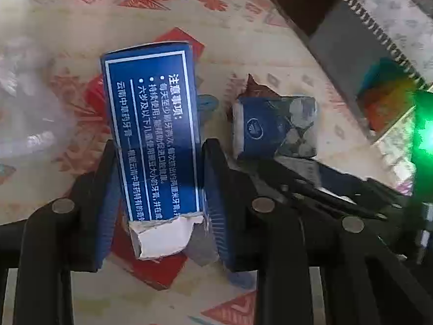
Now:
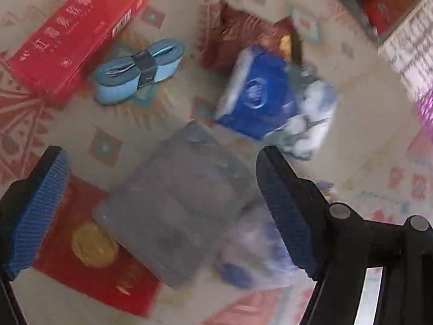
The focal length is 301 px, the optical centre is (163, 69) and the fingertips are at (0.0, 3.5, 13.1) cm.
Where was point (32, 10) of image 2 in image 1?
[101, 51]
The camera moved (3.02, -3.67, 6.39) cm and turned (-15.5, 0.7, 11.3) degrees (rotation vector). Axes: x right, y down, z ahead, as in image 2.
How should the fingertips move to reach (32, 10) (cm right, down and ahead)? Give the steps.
Same point in image 1: (101, 51)
Lens distortion: too large to triangulate
Estimated depth ≈ 22.4 cm
Right of the camera ≈ -10.7 cm
Down from the camera ≈ -4.9 cm
From the fingertips = (right, down, depth) - fingertips = (-10.7, -4.9, 22.4) - (0.0, 3.5, 13.1) = (-10.7, -8.4, 9.3) cm
Between the fingers? no
